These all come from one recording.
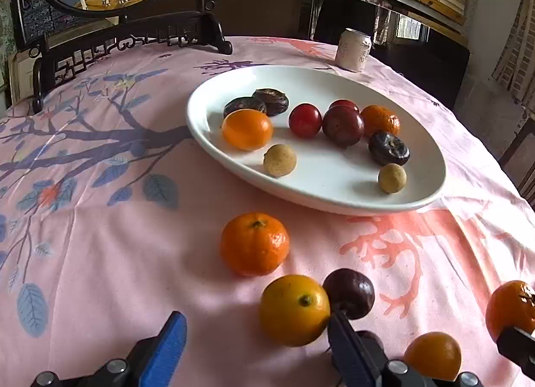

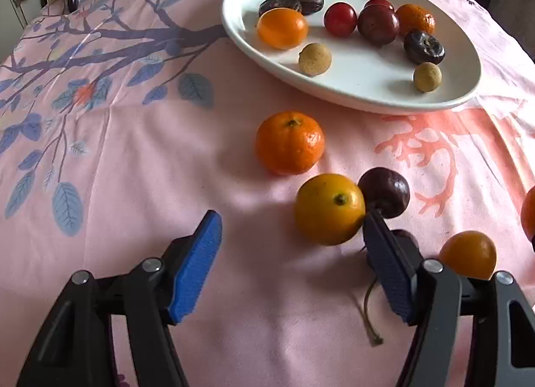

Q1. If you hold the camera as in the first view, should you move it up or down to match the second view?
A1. down

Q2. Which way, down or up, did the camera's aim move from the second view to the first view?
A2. up

